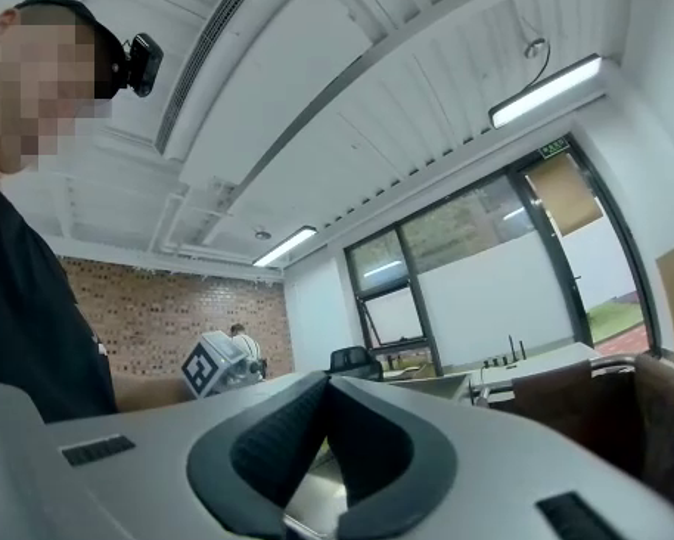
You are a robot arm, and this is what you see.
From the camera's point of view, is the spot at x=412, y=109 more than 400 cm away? no
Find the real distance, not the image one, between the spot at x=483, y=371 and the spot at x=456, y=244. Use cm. 143.1 cm
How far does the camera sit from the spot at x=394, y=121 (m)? 1.702 m
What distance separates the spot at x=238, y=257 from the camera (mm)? 3150 mm
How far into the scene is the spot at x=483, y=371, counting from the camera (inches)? 74.9 in
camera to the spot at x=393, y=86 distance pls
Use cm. 137.8 cm
